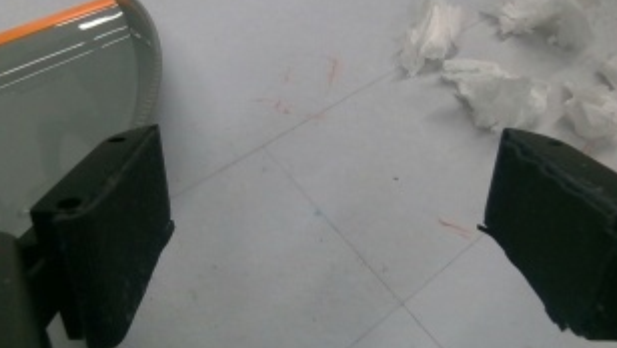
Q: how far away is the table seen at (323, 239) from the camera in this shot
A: ~17.6 centimeters
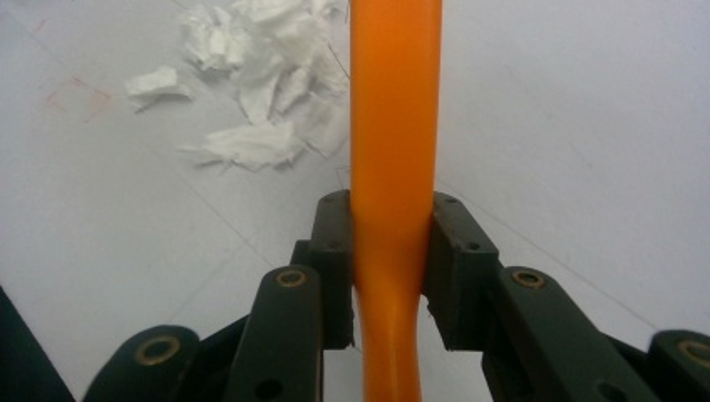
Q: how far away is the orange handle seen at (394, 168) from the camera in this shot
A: ~8.9 centimeters
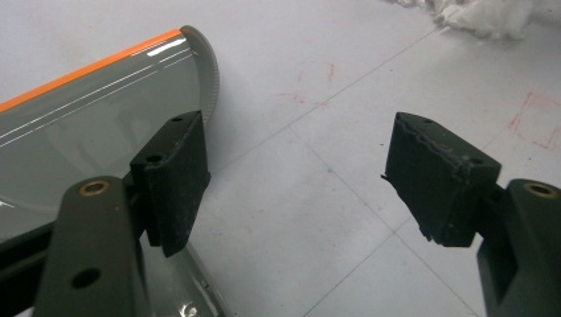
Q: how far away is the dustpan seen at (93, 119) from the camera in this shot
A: ~19.7 centimeters
